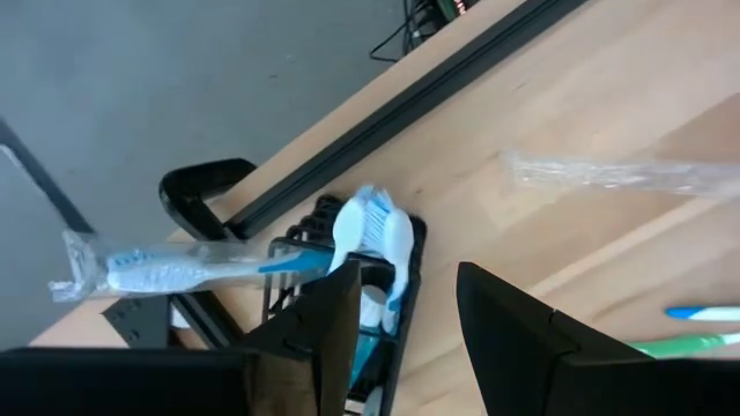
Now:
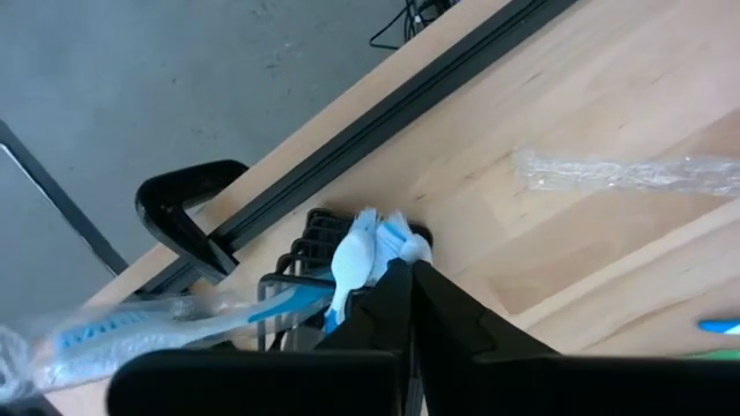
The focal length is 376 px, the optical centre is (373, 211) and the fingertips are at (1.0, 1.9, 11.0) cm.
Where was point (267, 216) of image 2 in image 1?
[276, 208]
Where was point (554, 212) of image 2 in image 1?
[537, 206]
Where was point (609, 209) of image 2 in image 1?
[586, 205]
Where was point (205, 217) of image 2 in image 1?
[220, 208]
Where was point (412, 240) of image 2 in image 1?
[394, 213]
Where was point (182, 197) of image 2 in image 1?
[200, 189]
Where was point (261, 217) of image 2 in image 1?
[271, 209]
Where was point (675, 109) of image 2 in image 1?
[642, 117]
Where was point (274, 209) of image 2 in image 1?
[283, 202]
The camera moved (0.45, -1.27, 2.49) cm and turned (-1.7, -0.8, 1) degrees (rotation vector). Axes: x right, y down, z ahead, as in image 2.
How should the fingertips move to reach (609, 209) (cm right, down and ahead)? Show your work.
Same point in image 1: (586, 205)
Lens distortion: small
Without the rotation = (586, 205) rotated by (1.7, 0.8, -1) degrees = (593, 190)
Disparity in y = 190 - 209 = -19 px
Pixels from centre = 190 - 211 = -21 px
Depth = (focal length * move down - pixels from centre * move ahead) / disparity = (376 * (-1.27) - (-21) * 2.49) / (-19) = (-477.52 - (-52.29)) / (-19) = -425.23 / (-19) = 22.4 cm
Right of the camera: about 14.3 cm
Down from the camera: about -0.1 cm
Offset = (right, down, depth) - fingertips = (14.3, -0.1, 22.4) - (1.0, 1.9, 11.0) = (13.3, -2.0, 11.4) cm
Is that point where the fingertips would close? no
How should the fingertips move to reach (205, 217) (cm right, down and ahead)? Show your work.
Same point in image 1: (220, 208)
Lens distortion: small
Without the rotation = (220, 208) rotated by (1.7, 0.8, -1) degrees = (226, 199)
Disparity in x = 226 - 205 = 21 px
Pixels from centre = 226 - 373 = -147 px
Depth = (focal length * move right - pixels from centre * move ahead) / disparity = (376 * 0.45 - (-147) * 2.49) / 21 = (169.2 - (-366.03)) / 21 = 535.23 / 21 = 25.5 cm
Right of the camera = (x - centre x) * depth / focal length = (205 - 373) * 25.5 / 376 = -11.4 cm
Down from the camera = (y - centre y) * depth / focal length = (217 - 211) * 25.5 / 376 = 0.4 cm
Offset = (right, down, depth) - fingertips = (-11.4, 0.4, 25.5) - (1.0, 1.9, 11.0) = (-12.4, -1.5, 14.5) cm
Is that point where the fingertips would close? no
